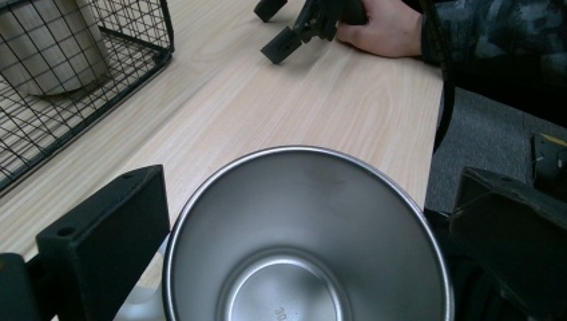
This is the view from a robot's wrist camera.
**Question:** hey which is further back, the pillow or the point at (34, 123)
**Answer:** I can't see the pillow here.

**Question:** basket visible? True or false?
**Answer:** True

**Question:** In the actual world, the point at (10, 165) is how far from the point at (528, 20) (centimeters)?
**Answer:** Approximately 45.9 centimeters

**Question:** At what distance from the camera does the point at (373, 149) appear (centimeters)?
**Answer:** Approximately 25.7 centimeters

